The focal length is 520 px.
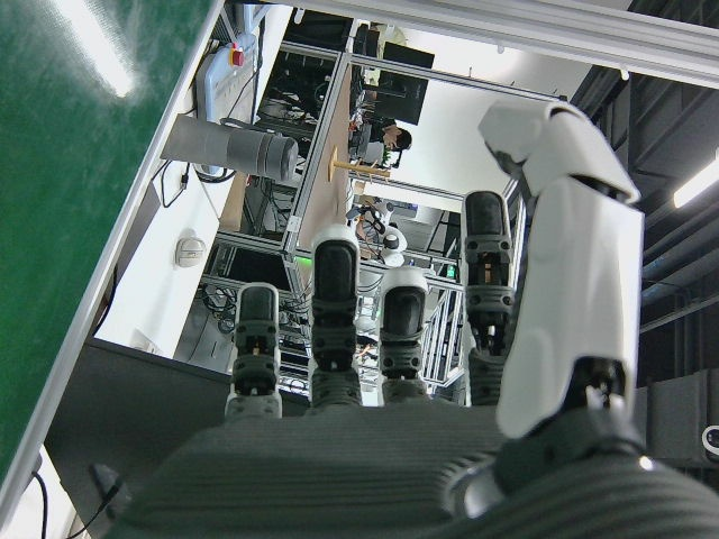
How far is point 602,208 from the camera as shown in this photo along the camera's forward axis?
7.8cm

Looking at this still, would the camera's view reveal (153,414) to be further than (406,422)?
Yes

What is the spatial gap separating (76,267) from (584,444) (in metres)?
0.225

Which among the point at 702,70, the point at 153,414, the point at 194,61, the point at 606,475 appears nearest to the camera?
the point at 606,475

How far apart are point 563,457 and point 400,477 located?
24 mm

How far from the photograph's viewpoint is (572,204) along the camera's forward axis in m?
0.080

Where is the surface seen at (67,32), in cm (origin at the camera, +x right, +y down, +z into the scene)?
(-10.5, -8.7, 18.5)

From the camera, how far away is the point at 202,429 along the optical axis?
0.473m

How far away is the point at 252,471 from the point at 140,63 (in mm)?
224

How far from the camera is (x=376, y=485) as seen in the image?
0.077 metres

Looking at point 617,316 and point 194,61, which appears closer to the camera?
point 617,316

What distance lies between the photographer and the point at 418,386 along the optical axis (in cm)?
21.3

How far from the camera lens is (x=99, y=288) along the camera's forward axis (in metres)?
0.256

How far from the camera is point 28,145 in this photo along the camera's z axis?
0.180 m

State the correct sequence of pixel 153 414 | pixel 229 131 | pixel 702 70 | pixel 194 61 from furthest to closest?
pixel 229 131 > pixel 702 70 > pixel 153 414 > pixel 194 61

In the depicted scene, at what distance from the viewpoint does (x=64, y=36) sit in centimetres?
18.5

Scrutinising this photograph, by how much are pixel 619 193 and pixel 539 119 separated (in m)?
0.021

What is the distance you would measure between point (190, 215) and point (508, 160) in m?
1.069

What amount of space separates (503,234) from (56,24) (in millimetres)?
171

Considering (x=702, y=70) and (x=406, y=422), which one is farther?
(x=702, y=70)

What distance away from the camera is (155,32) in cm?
24.9

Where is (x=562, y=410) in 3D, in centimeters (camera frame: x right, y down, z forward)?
(2.8, 1.9, 7.3)

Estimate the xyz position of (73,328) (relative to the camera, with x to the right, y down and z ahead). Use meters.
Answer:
(-0.132, 0.025, 0.239)
